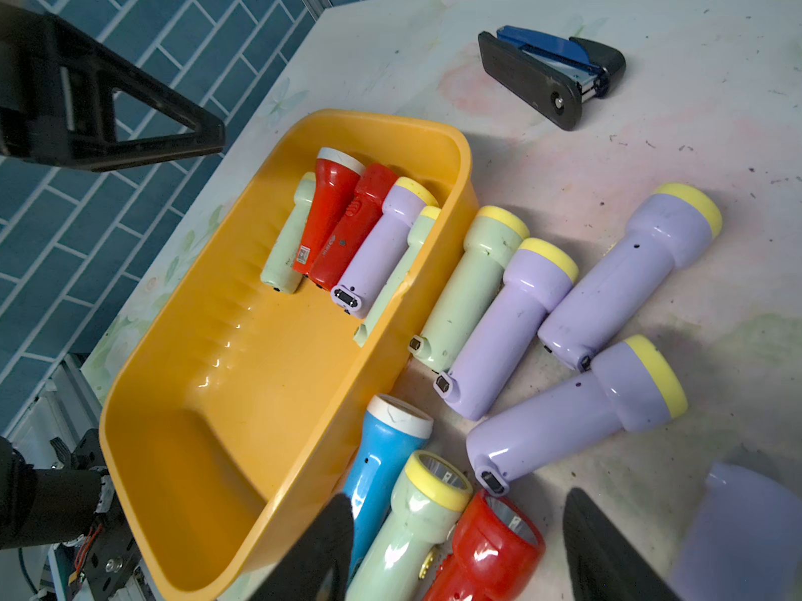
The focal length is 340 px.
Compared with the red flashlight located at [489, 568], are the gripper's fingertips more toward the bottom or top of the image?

Top.

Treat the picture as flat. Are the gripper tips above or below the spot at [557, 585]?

Above.

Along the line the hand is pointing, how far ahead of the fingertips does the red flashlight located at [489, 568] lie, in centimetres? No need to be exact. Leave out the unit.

4

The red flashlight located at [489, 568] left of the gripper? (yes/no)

No.

